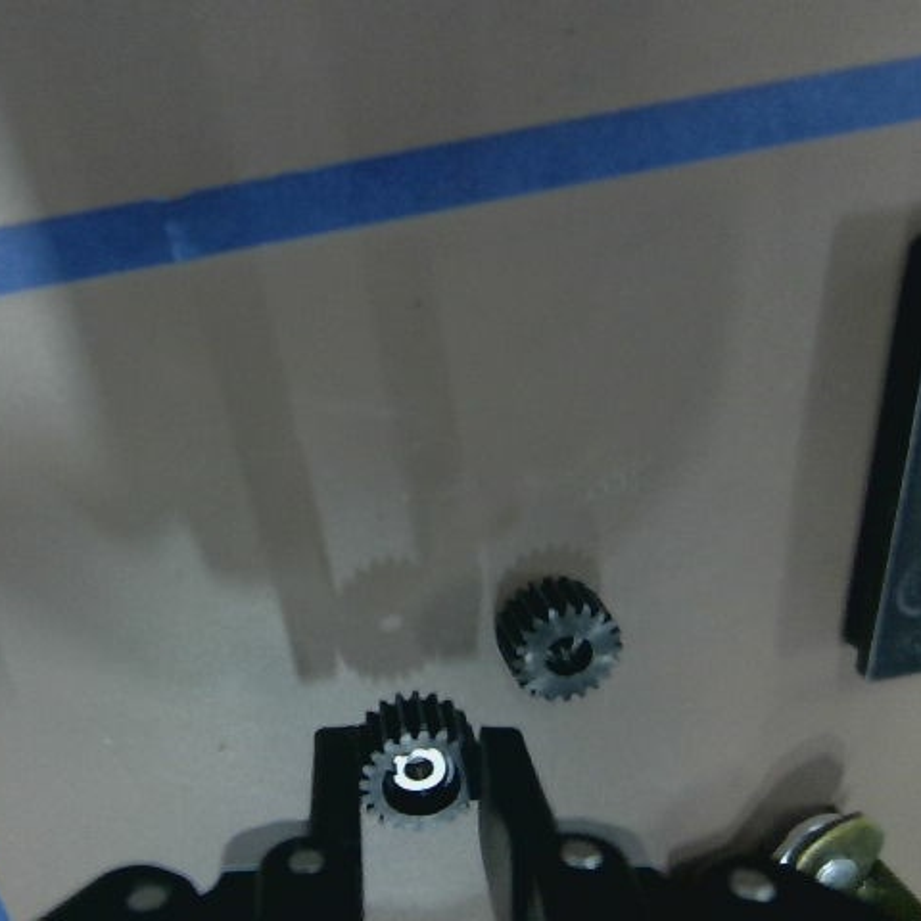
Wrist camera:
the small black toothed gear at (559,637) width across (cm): 2
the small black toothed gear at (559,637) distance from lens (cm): 17
